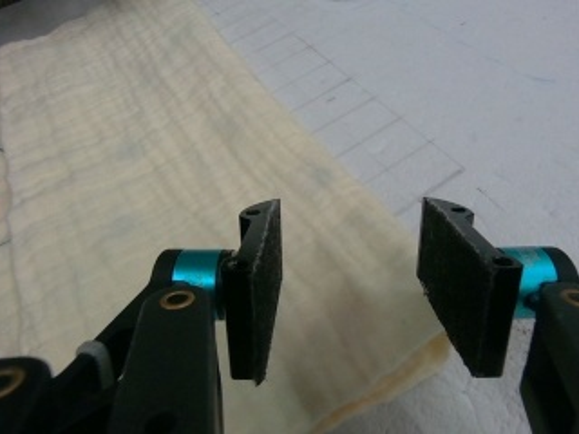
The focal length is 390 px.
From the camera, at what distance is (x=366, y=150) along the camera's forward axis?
170 millimetres

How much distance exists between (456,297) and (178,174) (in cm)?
14.1

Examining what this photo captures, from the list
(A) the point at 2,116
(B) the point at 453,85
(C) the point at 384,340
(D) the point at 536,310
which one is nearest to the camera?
(D) the point at 536,310

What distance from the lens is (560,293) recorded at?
0.063 metres

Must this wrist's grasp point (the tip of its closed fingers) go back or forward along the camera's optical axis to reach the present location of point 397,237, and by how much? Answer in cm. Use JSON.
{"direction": "forward", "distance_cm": 3.2}

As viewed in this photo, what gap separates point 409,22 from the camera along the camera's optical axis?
0.704ft

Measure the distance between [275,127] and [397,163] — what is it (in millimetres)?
62

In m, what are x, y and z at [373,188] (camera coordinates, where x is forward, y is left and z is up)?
(0.158, -0.034, 0.011)

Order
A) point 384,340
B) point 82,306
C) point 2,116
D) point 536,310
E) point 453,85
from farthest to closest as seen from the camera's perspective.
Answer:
point 2,116, point 453,85, point 82,306, point 384,340, point 536,310

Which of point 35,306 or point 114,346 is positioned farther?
point 35,306

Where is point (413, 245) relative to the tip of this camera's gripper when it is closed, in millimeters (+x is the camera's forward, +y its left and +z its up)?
(29, -30, -4)

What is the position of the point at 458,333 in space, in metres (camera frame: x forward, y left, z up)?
(0.079, -0.035, -0.024)

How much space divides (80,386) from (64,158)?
0.182m

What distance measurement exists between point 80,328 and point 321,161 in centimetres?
11.5

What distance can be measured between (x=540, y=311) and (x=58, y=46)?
32.3 cm

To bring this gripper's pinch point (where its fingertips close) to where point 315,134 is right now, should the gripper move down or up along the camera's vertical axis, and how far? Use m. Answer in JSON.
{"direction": "up", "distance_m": 0.044}

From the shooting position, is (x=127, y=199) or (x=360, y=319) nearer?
(x=360, y=319)

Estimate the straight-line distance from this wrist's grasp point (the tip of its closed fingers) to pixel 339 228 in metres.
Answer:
0.040

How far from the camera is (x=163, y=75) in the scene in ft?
0.766

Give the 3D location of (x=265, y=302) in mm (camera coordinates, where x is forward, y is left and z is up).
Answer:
(79, 5, -17)

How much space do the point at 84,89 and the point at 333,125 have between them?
15.9 centimetres

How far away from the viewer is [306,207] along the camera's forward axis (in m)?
0.160

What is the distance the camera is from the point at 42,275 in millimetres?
169

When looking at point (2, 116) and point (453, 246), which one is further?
point (2, 116)

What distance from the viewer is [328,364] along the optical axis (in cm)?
12.5

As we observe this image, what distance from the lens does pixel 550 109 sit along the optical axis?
0.162 metres

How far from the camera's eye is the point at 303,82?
20.4 centimetres
